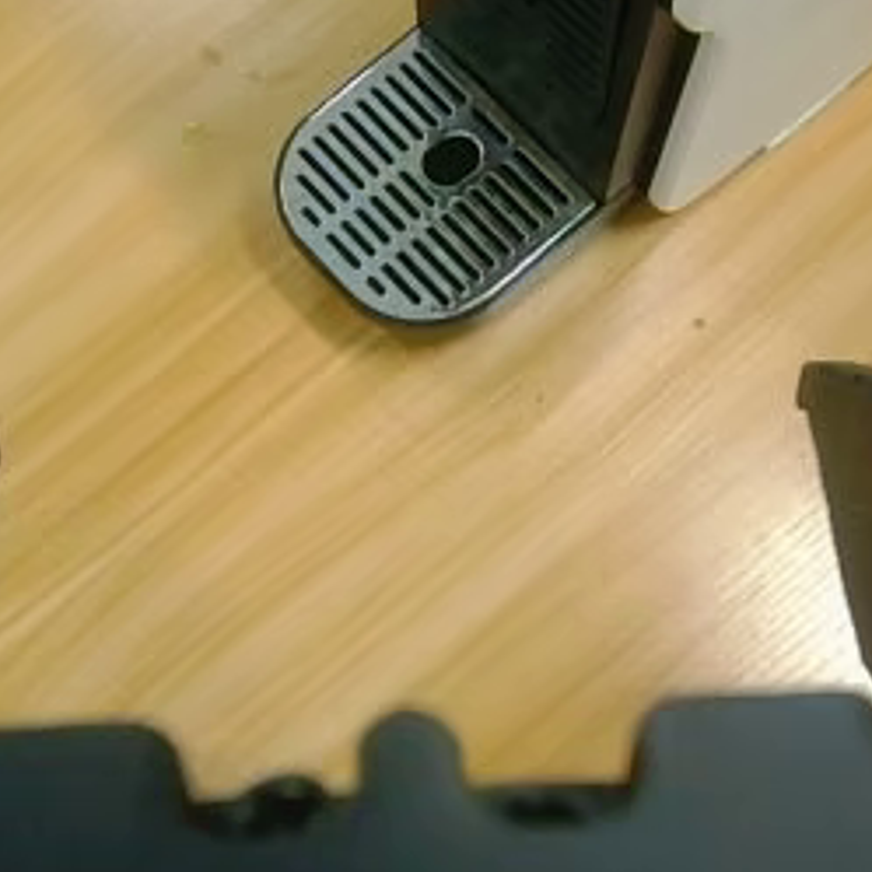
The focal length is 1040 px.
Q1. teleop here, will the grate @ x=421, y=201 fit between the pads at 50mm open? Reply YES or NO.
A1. NO

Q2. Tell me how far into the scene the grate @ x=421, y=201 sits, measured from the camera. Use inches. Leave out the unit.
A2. 12.4

